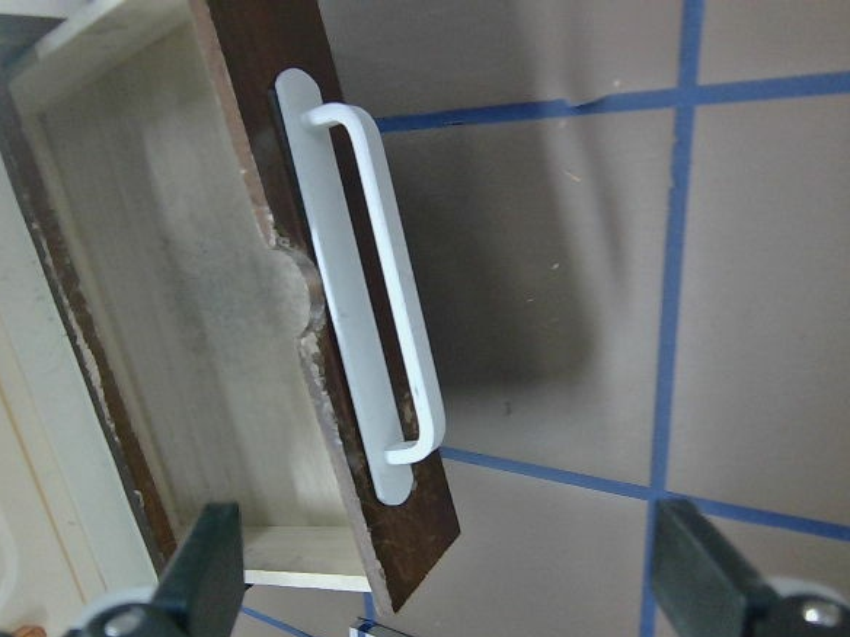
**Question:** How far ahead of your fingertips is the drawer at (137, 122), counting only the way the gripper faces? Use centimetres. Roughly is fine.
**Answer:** 24 centimetres

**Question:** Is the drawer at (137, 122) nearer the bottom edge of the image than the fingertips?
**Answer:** no

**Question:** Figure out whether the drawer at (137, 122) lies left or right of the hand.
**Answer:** left

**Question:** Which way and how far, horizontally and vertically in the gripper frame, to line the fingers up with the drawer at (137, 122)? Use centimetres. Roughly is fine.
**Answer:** left 16 centimetres; up 11 centimetres

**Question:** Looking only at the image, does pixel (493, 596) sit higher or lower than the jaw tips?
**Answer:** lower

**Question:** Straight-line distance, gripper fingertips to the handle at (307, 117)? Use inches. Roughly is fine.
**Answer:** 8 inches

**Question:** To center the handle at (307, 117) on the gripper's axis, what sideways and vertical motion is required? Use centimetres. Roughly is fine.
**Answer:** left 5 centimetres; up 11 centimetres

